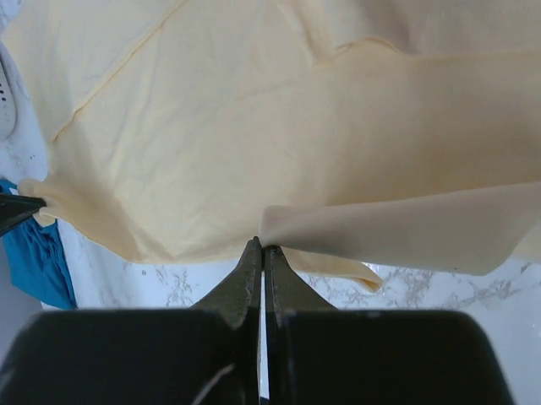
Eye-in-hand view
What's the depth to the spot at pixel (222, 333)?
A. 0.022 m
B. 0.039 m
B. 0.039 m
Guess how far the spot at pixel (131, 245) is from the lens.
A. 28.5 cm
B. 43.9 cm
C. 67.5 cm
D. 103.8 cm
B. 43.9 cm
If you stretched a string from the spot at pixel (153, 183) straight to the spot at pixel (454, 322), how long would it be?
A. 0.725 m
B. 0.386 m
B. 0.386 m
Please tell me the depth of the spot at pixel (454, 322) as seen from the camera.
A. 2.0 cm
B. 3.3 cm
B. 3.3 cm
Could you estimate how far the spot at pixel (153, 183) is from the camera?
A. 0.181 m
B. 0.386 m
B. 0.386 m
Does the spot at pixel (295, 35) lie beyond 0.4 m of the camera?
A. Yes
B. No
B. No
